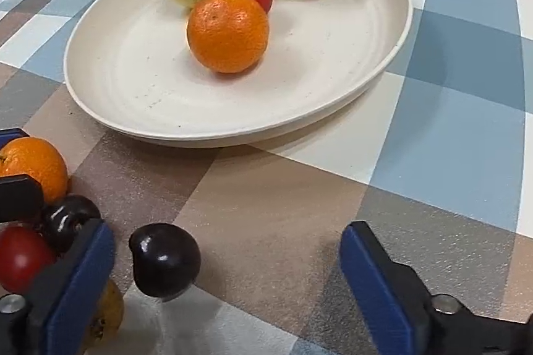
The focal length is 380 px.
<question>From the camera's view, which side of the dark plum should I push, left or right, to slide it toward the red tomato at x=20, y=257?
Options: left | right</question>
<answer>right</answer>
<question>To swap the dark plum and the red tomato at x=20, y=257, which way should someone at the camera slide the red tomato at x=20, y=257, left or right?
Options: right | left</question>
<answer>right</answer>
